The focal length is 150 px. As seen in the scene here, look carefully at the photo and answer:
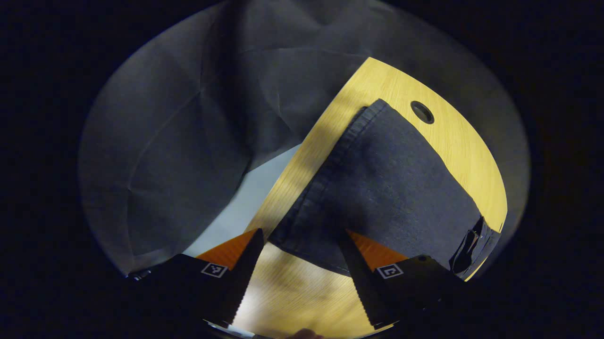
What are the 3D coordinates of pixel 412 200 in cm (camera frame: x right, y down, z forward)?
(14.5, 4.2, 15.4)

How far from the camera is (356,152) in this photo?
0.172 metres

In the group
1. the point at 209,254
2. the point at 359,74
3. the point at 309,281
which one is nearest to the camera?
the point at 209,254

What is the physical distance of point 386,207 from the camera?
0.506 feet

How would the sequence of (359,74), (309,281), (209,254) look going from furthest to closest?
(359,74) > (309,281) > (209,254)

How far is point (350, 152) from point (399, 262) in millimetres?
142

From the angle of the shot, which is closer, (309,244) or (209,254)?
(209,254)

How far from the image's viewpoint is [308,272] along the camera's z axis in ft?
0.464

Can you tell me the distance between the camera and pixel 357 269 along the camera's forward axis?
0.086 m

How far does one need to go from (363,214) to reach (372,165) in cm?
6.7

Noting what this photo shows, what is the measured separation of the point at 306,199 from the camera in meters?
0.161

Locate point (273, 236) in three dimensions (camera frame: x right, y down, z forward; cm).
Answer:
(-3.1, 8.1, 15.2)

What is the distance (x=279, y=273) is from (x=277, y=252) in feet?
0.116

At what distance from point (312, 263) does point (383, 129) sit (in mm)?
213

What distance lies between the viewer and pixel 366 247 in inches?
4.00

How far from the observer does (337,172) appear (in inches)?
6.68

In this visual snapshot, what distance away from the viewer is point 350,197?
161mm

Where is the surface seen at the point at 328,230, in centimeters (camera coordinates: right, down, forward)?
(2.9, 7.3, 15.1)

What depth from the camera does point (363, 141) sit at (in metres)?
0.173

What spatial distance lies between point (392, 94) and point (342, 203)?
243 millimetres

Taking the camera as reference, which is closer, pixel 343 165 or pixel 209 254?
pixel 209 254

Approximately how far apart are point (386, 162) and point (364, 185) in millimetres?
46

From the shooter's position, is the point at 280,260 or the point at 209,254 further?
the point at 280,260
